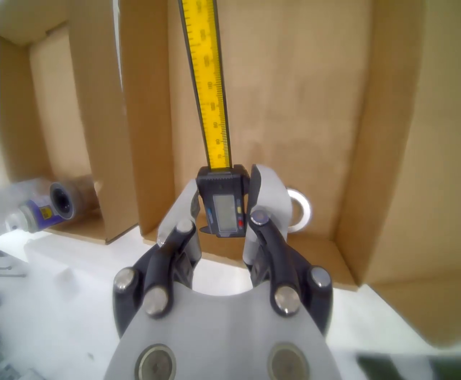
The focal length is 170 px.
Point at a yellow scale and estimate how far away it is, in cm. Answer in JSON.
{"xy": [199, 15], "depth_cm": 7.0}
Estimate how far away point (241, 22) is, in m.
0.163
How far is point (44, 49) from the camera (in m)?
0.239
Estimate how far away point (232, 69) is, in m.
0.177
